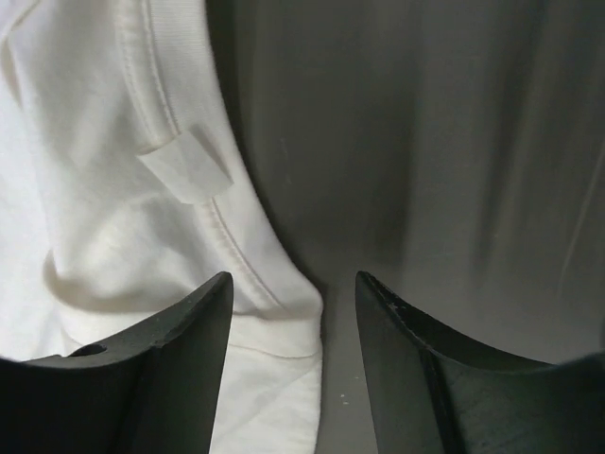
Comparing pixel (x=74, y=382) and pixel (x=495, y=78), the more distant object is pixel (x=495, y=78).
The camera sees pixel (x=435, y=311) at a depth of 16 centimeters.
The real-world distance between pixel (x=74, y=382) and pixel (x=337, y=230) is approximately 12 centimeters.
